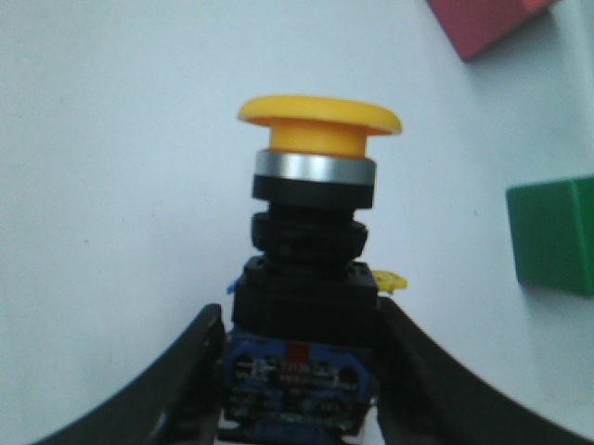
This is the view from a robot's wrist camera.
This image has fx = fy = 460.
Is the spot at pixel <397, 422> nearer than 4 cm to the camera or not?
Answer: no
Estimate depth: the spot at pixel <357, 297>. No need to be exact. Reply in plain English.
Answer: Somewhere near 9 cm.
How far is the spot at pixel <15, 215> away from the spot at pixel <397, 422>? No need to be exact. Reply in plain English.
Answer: ~21 cm
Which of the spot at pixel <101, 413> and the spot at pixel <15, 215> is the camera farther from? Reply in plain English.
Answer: The spot at pixel <15, 215> is further away.
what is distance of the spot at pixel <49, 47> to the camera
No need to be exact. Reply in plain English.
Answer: I'd say 22 cm.
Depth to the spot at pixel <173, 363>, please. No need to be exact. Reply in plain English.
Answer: I'd say 8 cm.
